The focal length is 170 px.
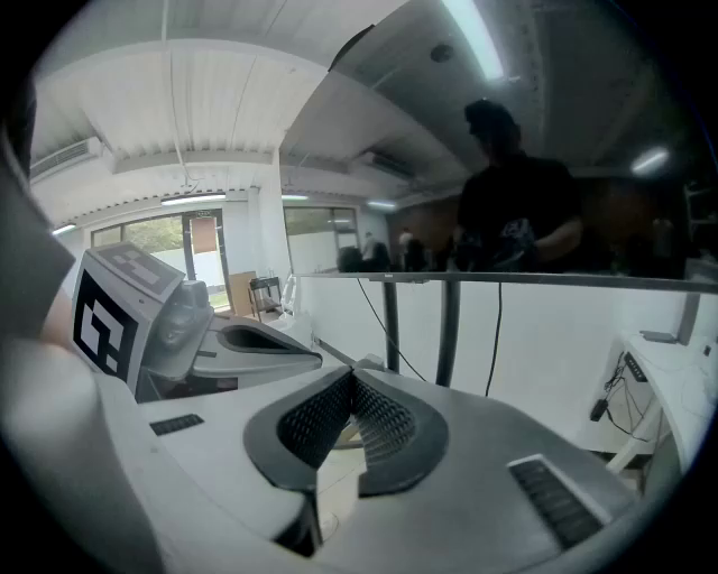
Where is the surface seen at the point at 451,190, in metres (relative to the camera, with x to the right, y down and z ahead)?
(0.141, -0.141, 0.215)

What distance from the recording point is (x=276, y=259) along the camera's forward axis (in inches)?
97.61

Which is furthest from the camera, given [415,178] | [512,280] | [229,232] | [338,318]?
[229,232]

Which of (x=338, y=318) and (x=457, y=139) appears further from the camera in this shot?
(x=338, y=318)

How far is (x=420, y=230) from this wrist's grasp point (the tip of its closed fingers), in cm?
24.8

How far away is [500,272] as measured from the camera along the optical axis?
190mm

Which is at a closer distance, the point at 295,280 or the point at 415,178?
the point at 415,178

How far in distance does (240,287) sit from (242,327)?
3.682m

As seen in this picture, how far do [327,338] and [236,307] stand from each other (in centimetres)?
252.0

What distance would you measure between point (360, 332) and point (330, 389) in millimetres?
1265

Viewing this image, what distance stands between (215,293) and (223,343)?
12.975 ft

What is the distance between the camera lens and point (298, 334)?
5.371ft

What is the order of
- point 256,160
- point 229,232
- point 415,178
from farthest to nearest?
point 229,232 > point 256,160 > point 415,178

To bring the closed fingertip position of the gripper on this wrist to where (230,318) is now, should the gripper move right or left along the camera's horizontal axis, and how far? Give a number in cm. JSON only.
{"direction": "left", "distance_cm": 12.1}

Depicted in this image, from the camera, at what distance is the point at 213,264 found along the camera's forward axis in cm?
281.8

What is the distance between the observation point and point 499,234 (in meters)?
0.182

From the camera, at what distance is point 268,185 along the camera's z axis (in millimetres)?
2310

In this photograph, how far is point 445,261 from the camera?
0.250 m

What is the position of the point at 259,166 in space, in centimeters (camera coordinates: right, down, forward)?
(-141.7, -171.6, 196.8)

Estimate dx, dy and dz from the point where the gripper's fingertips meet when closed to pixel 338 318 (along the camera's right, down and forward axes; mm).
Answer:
(-165, 258, 1393)

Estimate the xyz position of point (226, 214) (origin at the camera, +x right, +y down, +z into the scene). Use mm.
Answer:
(-2656, -1414, 2786)

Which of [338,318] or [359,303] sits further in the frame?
[338,318]

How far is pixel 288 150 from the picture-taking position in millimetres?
570

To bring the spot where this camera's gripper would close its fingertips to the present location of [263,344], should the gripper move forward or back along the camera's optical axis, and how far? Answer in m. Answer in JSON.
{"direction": "forward", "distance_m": 0.051}

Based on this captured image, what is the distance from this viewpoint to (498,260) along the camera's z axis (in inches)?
7.46

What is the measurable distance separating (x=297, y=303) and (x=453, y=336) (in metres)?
1.459

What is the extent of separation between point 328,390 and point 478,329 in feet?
2.678
